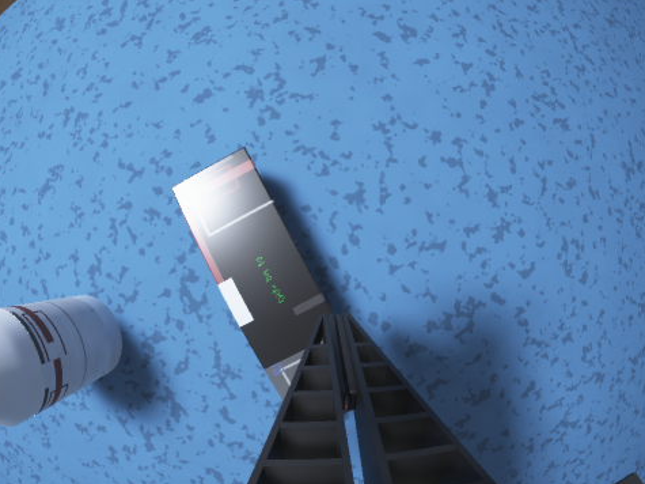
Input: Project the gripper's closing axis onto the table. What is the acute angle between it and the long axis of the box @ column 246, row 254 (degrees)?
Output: 63
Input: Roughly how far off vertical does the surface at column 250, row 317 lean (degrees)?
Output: 90
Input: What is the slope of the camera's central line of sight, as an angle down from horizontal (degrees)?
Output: 86
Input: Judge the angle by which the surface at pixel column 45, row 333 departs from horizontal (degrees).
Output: 90
